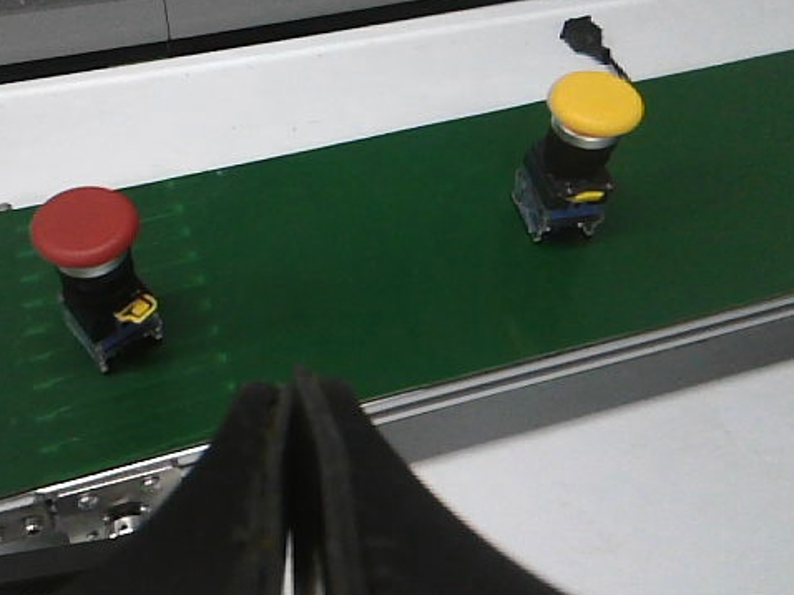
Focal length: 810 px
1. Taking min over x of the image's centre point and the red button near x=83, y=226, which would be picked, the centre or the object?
the object
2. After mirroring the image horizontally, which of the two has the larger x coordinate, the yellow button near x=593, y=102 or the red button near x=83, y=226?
the red button
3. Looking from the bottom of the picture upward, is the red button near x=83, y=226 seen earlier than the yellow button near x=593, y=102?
yes
